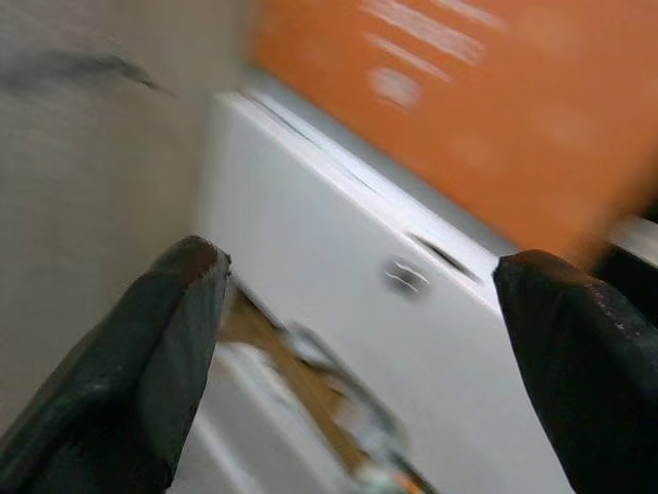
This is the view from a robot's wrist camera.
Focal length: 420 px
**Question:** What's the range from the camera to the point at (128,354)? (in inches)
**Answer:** 2 in

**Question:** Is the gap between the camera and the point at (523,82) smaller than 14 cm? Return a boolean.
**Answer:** False

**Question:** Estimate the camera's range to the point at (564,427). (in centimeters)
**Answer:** 7 cm

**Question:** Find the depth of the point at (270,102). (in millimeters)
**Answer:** 297 mm

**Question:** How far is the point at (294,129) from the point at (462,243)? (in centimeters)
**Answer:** 14 cm

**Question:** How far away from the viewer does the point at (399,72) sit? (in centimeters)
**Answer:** 22 cm

